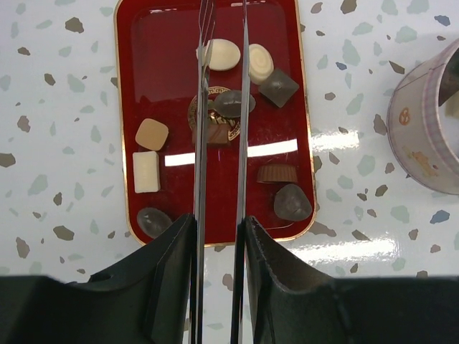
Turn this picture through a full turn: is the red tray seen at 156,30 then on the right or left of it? left
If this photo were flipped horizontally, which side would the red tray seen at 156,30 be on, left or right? right
